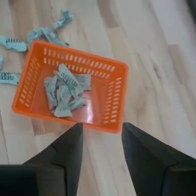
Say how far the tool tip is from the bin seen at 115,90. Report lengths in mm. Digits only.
192
